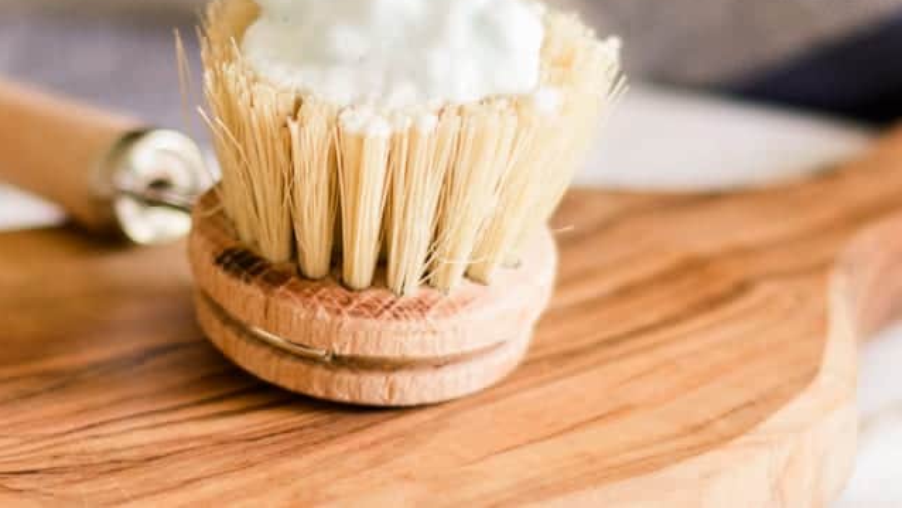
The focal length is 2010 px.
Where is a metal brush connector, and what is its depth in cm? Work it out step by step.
Position in the image: (151, 184)
Opposite edges: (140, 242), (163, 129)
Size in pixels = sqrt((163 - 140)^2 + (242 - 129)^2) = 115 px
Actual size ≈ 1.9 cm
Depth = focal length * actual size / size in pixels = 2010 * 1.9 / 115 = 33.2 cm
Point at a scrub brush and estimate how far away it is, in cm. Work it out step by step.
Position in the image: (385, 218)
Opposite edges: (198, 278), (618, 91)
Size in pixels = sqrt((618 - 198)^2 + (278 - 91)^2) = 460 px
Actual size ≈ 6.3 cm
Depth = focal length * actual size / size in pixels = 2010 * 6.3 / 460 = 27.5 cm
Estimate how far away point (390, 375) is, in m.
0.276
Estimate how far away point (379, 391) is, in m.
0.276
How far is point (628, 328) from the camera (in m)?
0.308
